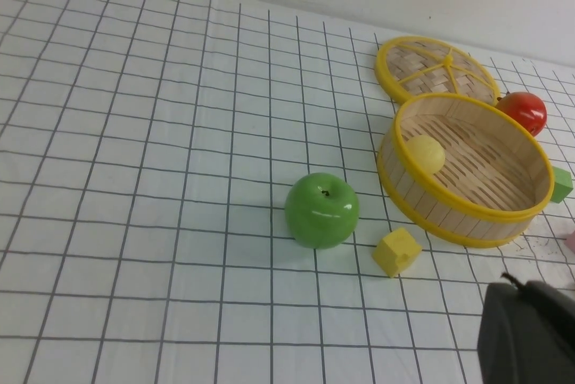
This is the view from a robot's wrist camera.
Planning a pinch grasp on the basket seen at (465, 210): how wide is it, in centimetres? 20.1 centimetres
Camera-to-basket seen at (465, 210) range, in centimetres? 54.6 centimetres
